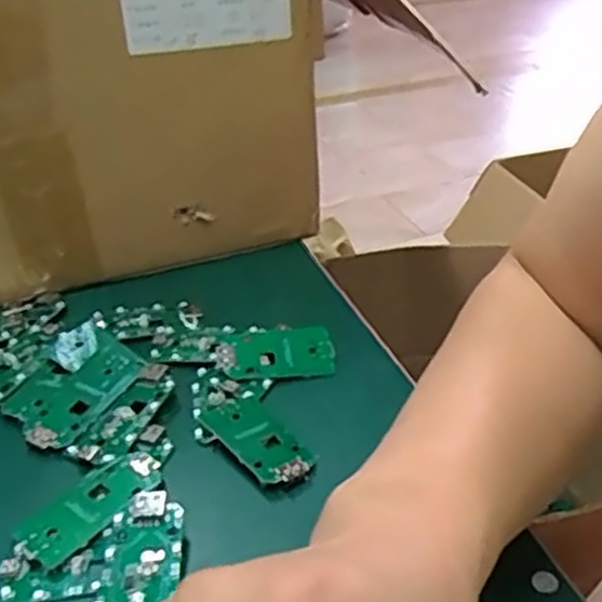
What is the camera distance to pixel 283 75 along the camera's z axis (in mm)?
487

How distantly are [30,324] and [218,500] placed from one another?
18.9 centimetres

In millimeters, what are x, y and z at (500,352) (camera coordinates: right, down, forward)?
(77, 20, 291)

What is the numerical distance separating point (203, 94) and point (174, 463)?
0.741 ft

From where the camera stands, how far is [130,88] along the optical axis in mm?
453

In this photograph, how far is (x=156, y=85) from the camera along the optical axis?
0.458 meters

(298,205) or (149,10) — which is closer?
(149,10)

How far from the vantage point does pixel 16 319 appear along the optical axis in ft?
1.558

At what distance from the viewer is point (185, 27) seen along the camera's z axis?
449 millimetres

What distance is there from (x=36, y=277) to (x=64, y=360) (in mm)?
90

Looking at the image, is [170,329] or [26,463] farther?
[170,329]

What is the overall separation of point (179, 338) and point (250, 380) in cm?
6.1

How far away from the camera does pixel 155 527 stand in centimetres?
32.9

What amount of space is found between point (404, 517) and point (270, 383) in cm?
21.7

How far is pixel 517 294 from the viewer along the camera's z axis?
12.54 inches

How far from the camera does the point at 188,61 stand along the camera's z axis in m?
0.459

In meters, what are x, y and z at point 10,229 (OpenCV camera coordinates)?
(-0.172, -0.043, 0.474)

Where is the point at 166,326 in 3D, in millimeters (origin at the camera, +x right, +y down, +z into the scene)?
(-78, 15, 464)

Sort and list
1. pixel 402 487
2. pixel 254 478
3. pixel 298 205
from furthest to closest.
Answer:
pixel 298 205 → pixel 254 478 → pixel 402 487

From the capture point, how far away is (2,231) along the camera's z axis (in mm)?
473

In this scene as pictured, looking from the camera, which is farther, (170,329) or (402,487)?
(170,329)

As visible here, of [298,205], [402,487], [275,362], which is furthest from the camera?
[298,205]

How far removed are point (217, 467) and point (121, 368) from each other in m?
0.087
